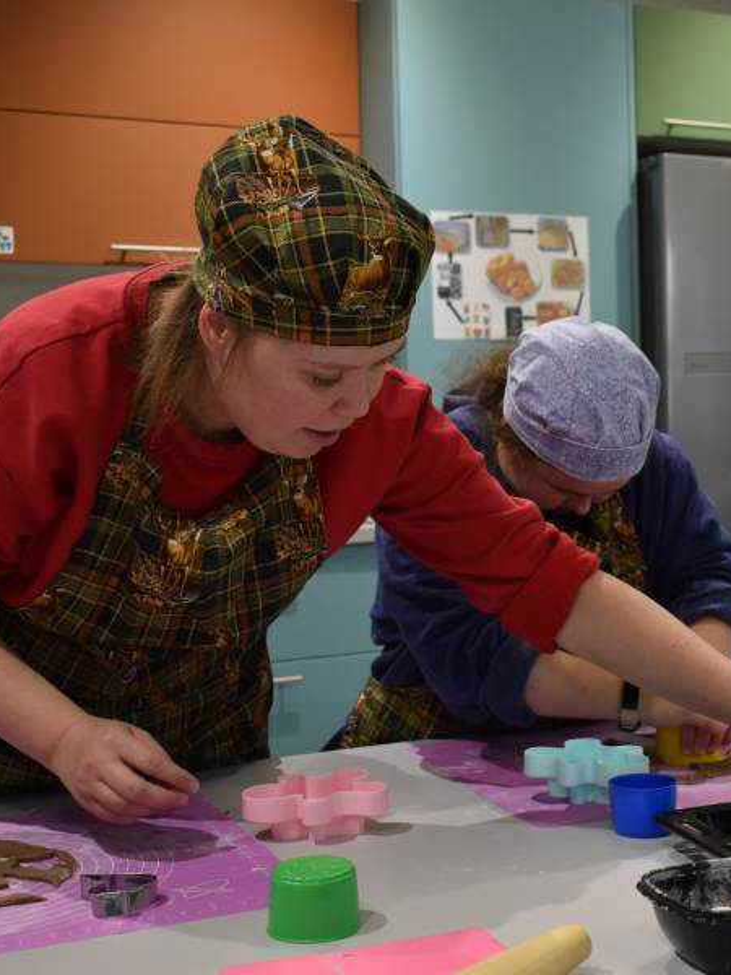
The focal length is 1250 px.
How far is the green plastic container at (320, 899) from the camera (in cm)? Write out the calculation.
Opposite edges: (268, 901), (359, 901)
Real span across the view ≈ 6.8 cm
Span in pixels = 359 − 268 = 91 px
Depth = focal length × real span / span in pixels = 1250 × 6.8 / 91 = 93.4 cm
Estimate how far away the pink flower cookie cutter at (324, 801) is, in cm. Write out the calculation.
Opposite edges: (241, 812), (388, 799)
Real span across the view ≈ 13.8 cm
Span in pixels = √((388 − 241)² + (812 − 799)²) = 148 px
Depth = focal length × real span / span in pixels = 1250 × 13.8 / 148 = 116.6 cm
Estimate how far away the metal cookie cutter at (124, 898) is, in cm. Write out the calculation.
Opposite edges: (82, 895), (158, 894)
Real span across the view ≈ 6.1 cm
Span in pixels = √((158 − 82)² + (895 − 894)²) = 76 px
Depth = focal length × real span / span in pixels = 1250 × 6.1 / 76 = 100.3 cm
